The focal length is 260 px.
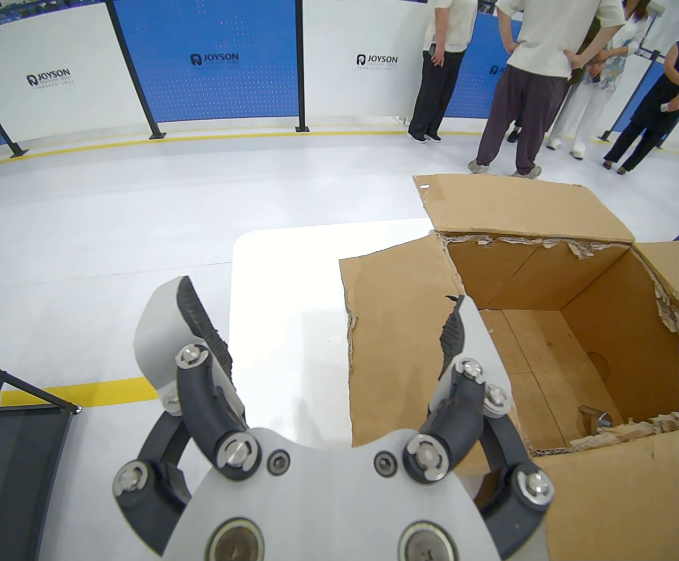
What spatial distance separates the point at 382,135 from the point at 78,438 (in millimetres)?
3215

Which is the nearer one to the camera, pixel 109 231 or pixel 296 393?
pixel 296 393

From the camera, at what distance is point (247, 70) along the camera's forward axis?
2.272 metres

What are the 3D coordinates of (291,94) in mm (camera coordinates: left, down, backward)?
(381, -1922, -2498)

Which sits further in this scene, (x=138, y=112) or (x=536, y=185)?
(x=138, y=112)

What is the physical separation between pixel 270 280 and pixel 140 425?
0.913 meters

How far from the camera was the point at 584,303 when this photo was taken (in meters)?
0.388

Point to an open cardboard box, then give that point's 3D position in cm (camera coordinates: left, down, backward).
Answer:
(535, 340), at (-33.1, 8.9, -39.2)

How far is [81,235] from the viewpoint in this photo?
4.923ft

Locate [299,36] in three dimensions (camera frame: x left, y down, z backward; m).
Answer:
(0.268, -2.224, -2.156)

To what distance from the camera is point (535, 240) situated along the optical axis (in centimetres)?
30.5

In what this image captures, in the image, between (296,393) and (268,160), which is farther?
(268,160)

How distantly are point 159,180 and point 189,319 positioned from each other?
2.381 metres

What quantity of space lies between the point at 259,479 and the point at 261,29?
307.7 cm

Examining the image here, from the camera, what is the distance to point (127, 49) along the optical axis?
1.939 metres

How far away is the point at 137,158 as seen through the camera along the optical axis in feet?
7.071

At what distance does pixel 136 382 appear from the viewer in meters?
0.989

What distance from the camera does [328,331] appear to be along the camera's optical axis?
0.386 meters
